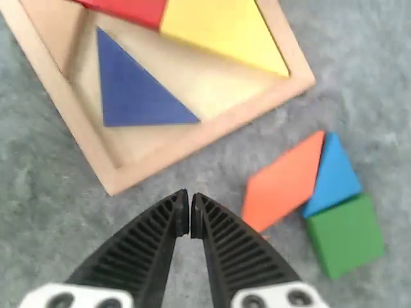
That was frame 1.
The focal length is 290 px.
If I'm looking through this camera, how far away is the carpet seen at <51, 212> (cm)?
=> 15.2 centimetres.
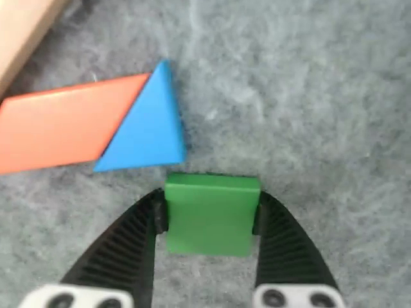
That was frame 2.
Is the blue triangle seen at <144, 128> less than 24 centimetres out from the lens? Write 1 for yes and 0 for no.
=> 1
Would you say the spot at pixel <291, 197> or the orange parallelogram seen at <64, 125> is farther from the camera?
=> The spot at pixel <291, 197>.
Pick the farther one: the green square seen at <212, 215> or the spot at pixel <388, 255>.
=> The spot at pixel <388, 255>.
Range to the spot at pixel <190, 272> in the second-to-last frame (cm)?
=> 16.0 centimetres.
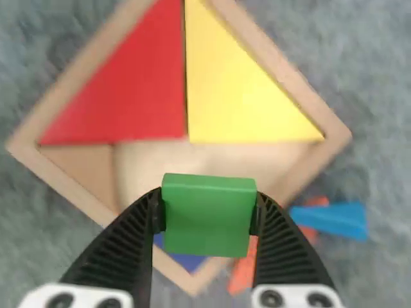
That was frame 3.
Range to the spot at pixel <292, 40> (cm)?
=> 14.5 centimetres.
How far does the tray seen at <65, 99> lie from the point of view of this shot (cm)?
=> 13.4 centimetres.
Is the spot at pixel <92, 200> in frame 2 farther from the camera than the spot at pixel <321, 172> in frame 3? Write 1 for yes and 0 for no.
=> 0
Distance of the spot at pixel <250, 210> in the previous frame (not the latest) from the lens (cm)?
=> 10.9 centimetres.
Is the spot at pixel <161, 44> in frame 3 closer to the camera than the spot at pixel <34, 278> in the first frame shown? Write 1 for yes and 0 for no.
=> 1
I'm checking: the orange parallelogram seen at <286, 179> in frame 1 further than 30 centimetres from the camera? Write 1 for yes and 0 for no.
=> 0
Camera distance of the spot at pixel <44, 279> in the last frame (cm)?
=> 15.9 centimetres.
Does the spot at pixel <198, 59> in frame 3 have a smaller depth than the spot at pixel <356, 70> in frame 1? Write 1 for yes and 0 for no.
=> 1
